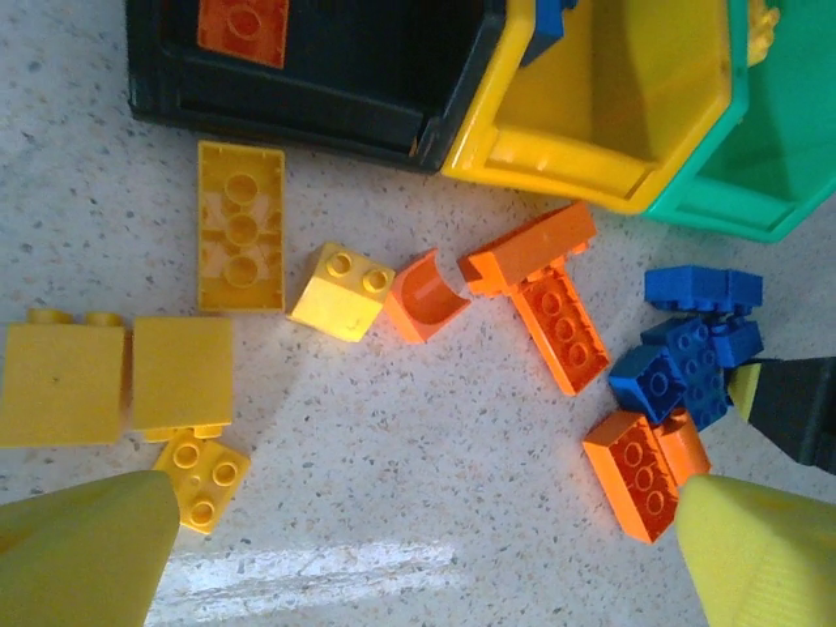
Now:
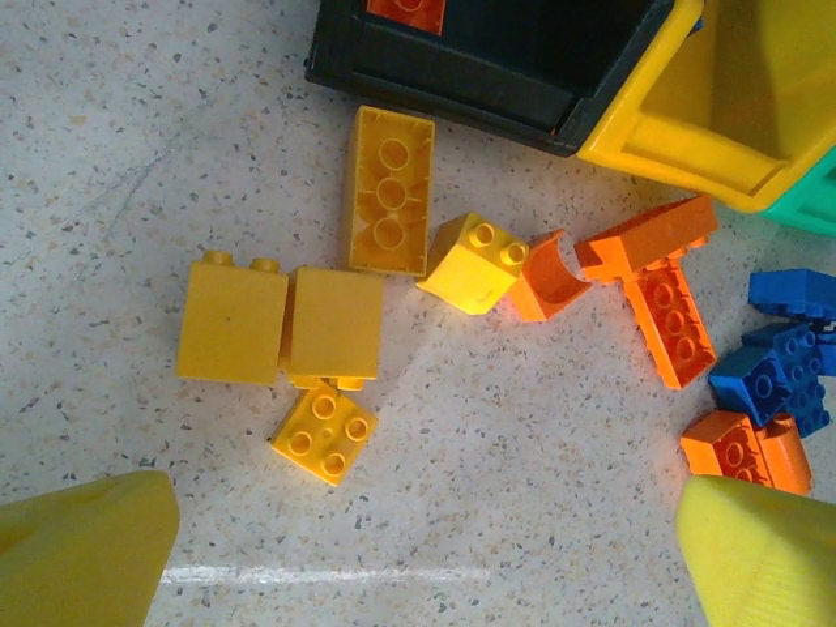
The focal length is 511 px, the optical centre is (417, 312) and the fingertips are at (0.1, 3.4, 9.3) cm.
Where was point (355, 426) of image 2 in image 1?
[223, 471]
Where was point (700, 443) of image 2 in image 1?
[598, 447]
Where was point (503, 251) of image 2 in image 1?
[365, 279]
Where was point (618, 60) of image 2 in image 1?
[460, 80]
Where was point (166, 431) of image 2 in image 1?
[13, 498]
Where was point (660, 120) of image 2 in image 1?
[519, 134]
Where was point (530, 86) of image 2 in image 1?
[377, 110]
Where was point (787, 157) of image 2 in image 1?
[655, 159]
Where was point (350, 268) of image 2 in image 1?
[200, 311]
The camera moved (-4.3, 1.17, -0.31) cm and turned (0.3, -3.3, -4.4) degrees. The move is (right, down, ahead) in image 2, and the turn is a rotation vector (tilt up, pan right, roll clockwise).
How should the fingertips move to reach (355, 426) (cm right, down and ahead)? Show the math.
Match in image 1: (223, 471)
Lens distortion: small
Corrected for the turn = (223, 471) rotated by (-0.3, 3.3, 4.4) degrees = (244, 457)
Parallax in x = 244 - 355 = -111 px
Pixels from centre = 244 - 417 = -173 px
Depth = (focal length · move right - pixels from centre · move ahead) / parallax = (511 · (-4.3) - (-173) · (-0.31)) / (-111) = (-2197.3 - 53.63) / (-111) = -2250.93 / (-111) = 20.3 cm
Right of the camera = (x - centre x) · depth / focal length = (355 - 417) · 20.3 / 511 = -2.5 cm
Down from the camera = (y - centre y) · depth / focal length = (426 - 312) · 20.3 / 511 = 4.5 cm
Offset = (right, down, depth) - fingertips = (-2.5, 4.5, 20.3) - (0.1, 3.4, 9.3) = (-2.6, 1.1, 11.0) cm
Would the fingertips close on that exact spot? no
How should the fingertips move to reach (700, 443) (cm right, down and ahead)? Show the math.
Match in image 1: (598, 447)
Lens distortion: small
Corrected for the turn = (598, 447) rotated by (-0.3, 3.3, 4.4) degrees = (621, 468)
Parallax in x = 621 - 700 = -79 px
Pixels from centre = 621 - 417 = 204 px
Depth = (focal length · move right - pixels from centre · move ahead) / parallax = (511 · (-4.3) - 204 · (-0.31)) / (-79) = (-2197.3 - (-63.24)) / (-79) = -2134.06 / (-79) = 27.0 cm
Right of the camera ≈ 15.1 cm
Down from the camera ≈ 7.0 cm
Offset = (right, down, depth) - fingertips = (15.1, 7.0, 27.0) - (0.1, 3.4, 9.3) = (15.0, 3.6, 17.7) cm
Would the fingertips close on that exact spot? no
